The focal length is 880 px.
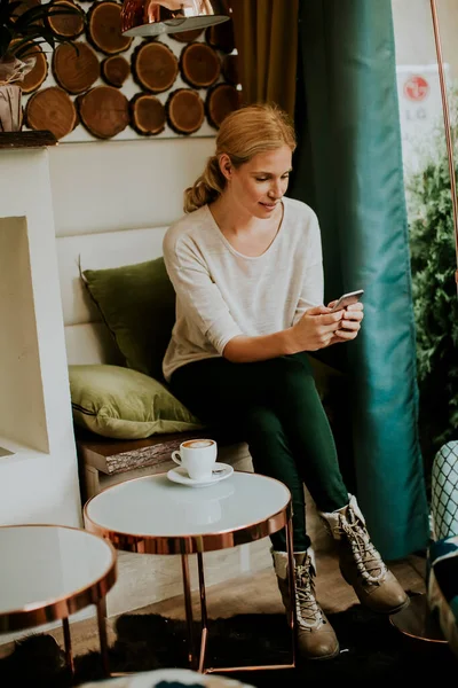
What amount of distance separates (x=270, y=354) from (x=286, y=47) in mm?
1085

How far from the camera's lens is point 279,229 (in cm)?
242

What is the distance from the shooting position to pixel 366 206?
7.86 feet

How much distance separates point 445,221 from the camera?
2.54 m

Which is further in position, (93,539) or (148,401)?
(148,401)

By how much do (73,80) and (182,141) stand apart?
42 cm

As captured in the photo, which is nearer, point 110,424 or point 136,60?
point 110,424

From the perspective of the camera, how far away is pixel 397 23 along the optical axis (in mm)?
2582

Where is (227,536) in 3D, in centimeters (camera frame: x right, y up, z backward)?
(0, -35, -159)

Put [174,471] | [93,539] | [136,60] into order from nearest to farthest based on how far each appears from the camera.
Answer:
[93,539] < [174,471] < [136,60]

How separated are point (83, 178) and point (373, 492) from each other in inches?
52.1

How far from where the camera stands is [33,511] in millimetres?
2213

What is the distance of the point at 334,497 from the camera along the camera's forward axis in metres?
2.12

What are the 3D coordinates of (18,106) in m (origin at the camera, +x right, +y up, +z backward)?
(-0.51, 0.58, -2.14)

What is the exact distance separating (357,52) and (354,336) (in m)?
0.77

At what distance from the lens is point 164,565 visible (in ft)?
7.68

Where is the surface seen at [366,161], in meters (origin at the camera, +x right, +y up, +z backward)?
(0.37, 0.49, -2.38)

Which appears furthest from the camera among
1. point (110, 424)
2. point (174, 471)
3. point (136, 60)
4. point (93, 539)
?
point (136, 60)

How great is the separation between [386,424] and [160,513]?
3.03 ft

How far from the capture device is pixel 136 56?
9.41ft

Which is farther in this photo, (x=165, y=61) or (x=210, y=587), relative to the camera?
(x=165, y=61)

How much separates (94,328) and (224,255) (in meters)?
0.63

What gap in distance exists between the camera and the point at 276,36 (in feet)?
8.93
